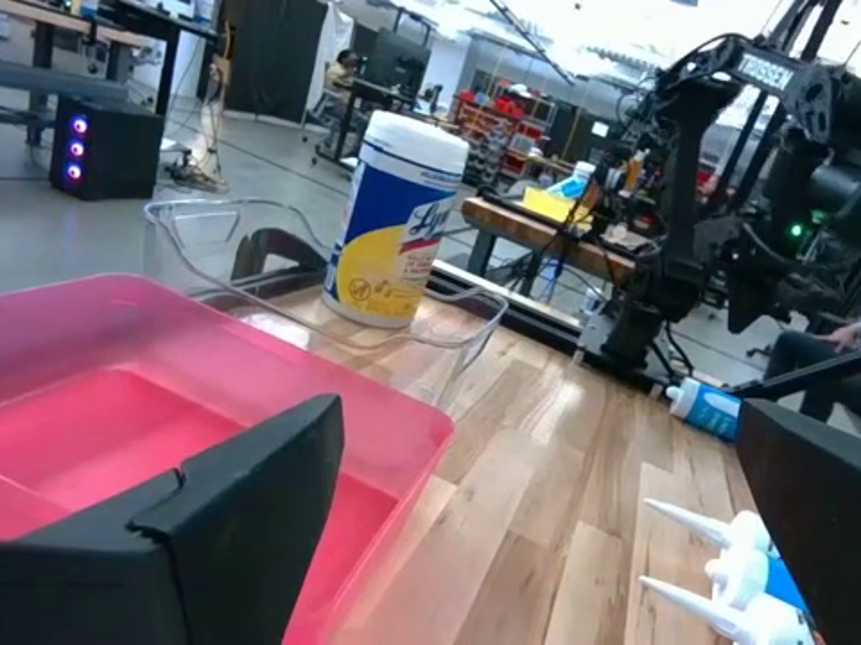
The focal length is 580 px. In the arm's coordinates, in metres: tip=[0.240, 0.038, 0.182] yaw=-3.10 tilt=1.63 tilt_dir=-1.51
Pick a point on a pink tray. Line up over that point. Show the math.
Pink tray: pixel (95, 377)
Spot straight below the gripper: below the picture
Offset right in the picture ≈ -0.238 m
Offset up in the picture ≈ 0.264 m
Picture right, in the arm's axes = (cos(yaw), sin(yaw)) = (cos(-3.10), sin(-3.10)) = (-0.999, -0.042)
Picture up, in the arm's axes = (-sin(yaw), cos(yaw)) = (0.042, -0.999)
Move = offset right * picture right + offset up * picture up = -0.238 * (-0.999, -0.042) + 0.264 * (0.042, -0.999) = (0.249, -0.254) m
Target = tip + move = (0.240, 0.038) + (0.249, -0.254) = (0.489, -0.216) m
Length of the move = sqrt(0.249^2 + (-0.254)^2) = 0.356 m
Already lined up (within 0.02 m)? 0.356 >= 0.02, so no
